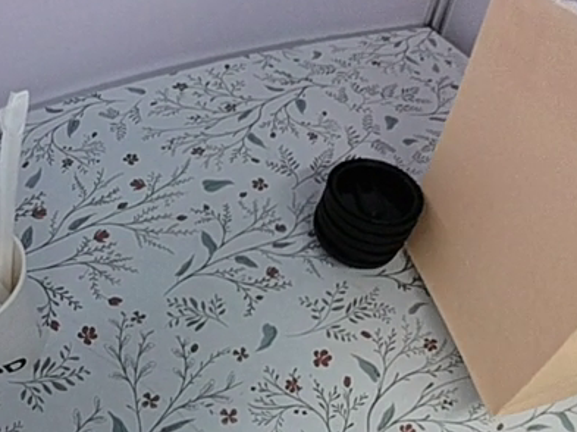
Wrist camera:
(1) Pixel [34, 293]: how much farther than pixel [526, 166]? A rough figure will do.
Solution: ~7 cm
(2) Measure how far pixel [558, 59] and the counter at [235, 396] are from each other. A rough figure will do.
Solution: ~34 cm
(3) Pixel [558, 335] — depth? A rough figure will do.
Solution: ~30 cm
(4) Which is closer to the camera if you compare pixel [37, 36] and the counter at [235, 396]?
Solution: The counter at [235, 396]
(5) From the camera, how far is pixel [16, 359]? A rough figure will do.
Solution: ~32 cm
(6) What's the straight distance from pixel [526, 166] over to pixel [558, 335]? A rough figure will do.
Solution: ~12 cm
